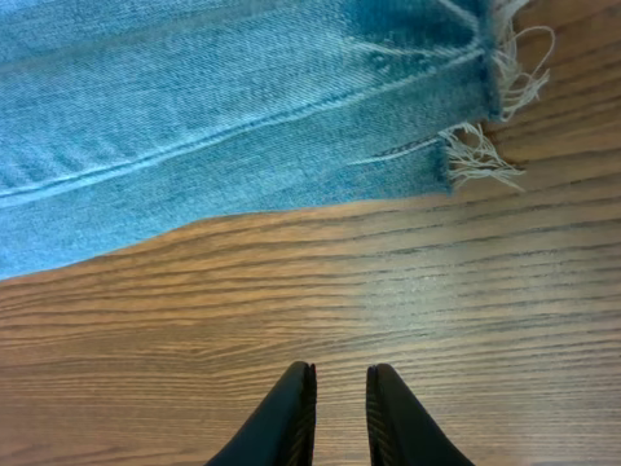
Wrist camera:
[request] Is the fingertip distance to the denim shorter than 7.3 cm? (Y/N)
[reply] N
